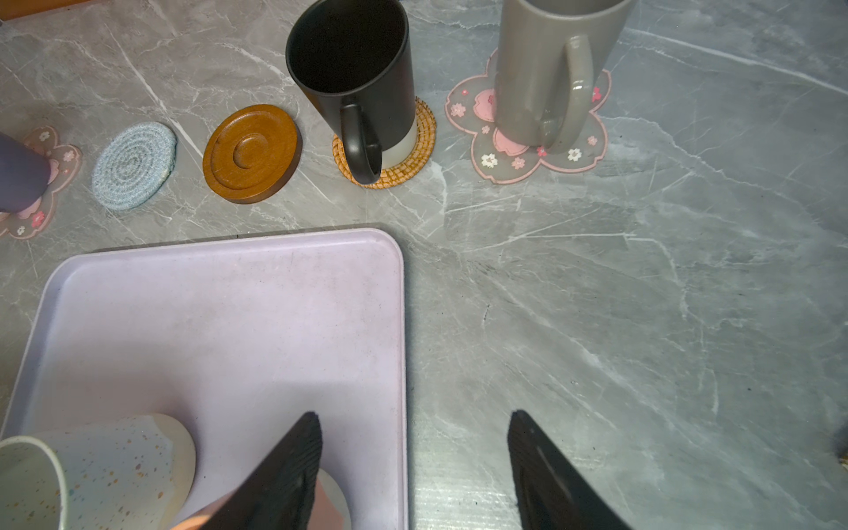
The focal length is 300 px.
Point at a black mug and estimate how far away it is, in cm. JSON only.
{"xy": [349, 58], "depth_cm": 25.1}
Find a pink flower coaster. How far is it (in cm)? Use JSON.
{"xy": [505, 160], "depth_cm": 27.7}
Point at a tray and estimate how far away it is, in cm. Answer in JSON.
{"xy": [236, 334], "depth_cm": 27.4}
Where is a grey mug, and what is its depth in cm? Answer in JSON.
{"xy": [558, 35], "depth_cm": 17.7}
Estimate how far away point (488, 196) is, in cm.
27.2
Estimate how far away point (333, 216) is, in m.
0.293
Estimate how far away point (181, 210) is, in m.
0.325
